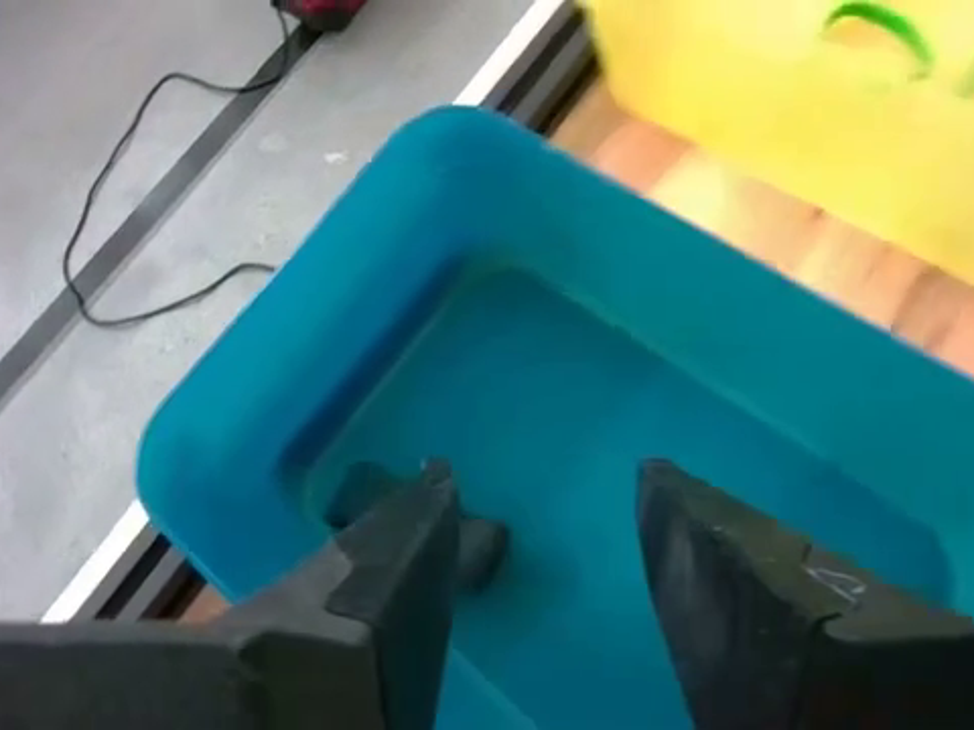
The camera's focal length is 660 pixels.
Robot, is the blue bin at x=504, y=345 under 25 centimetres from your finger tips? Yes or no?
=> Yes
